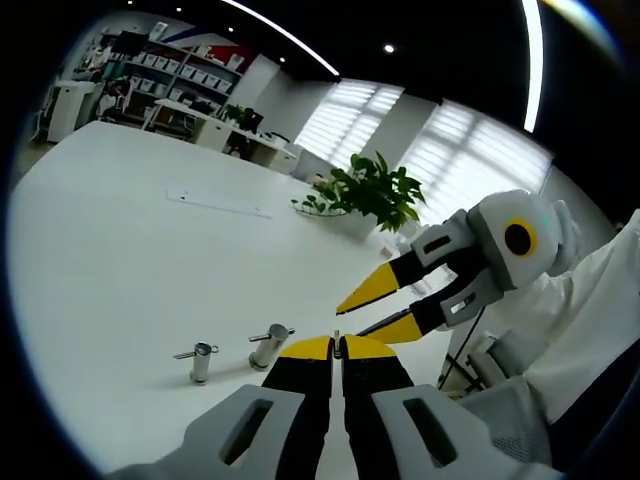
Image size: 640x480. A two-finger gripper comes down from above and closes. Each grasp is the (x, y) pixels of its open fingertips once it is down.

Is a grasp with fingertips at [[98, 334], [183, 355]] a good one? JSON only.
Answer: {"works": false, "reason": "finger_hits_object"}

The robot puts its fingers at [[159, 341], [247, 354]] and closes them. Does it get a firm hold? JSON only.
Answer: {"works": false, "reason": "blocked"}

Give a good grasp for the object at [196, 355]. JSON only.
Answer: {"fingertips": [[193, 341], [212, 388]]}

